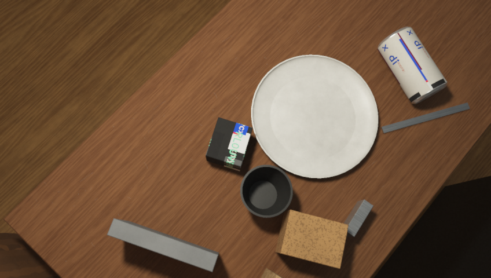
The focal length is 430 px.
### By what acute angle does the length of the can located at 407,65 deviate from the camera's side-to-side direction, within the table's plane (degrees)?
approx. 62°

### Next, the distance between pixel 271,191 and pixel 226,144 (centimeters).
approx. 11 centimetres

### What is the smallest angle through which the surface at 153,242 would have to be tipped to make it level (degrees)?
approx. 0°

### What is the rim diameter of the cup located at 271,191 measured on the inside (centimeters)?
approx. 7 centimetres

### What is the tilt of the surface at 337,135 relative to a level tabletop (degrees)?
approx. 0°

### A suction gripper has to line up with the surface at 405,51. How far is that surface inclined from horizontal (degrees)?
approx. 24°

